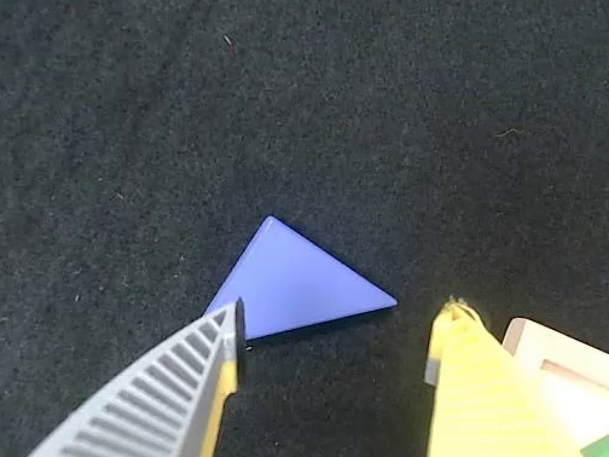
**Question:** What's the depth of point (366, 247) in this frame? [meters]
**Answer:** 0.17 m

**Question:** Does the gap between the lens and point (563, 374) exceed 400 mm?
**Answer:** nope

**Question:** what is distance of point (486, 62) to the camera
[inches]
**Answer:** 7 in

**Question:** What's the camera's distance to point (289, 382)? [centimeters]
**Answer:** 16 cm

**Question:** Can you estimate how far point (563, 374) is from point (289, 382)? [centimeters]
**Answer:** 9 cm

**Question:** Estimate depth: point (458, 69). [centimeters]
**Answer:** 19 cm

